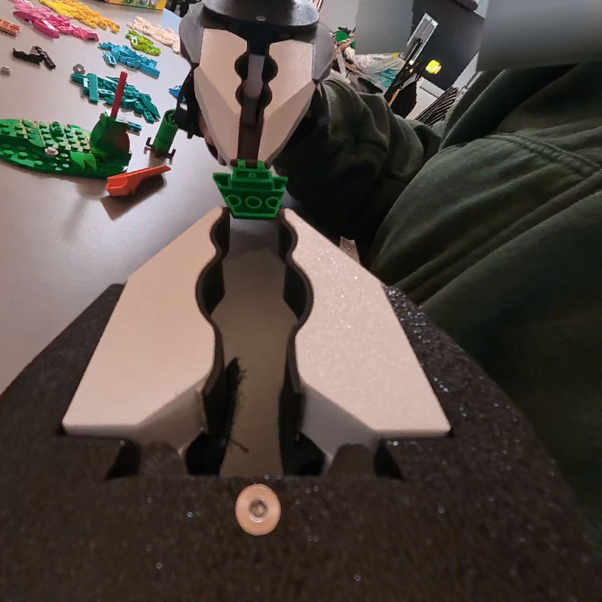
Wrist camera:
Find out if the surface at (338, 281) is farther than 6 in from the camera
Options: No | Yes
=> No
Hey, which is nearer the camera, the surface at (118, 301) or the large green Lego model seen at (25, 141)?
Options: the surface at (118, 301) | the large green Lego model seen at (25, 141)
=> the surface at (118, 301)
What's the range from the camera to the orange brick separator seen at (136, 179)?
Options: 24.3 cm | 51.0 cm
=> 24.3 cm
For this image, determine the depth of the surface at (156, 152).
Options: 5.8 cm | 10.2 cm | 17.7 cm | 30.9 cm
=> 30.9 cm
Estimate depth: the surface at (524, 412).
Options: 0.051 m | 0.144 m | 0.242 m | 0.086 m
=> 0.144 m
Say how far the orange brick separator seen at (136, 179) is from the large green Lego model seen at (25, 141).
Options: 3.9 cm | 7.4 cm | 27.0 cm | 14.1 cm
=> 7.4 cm
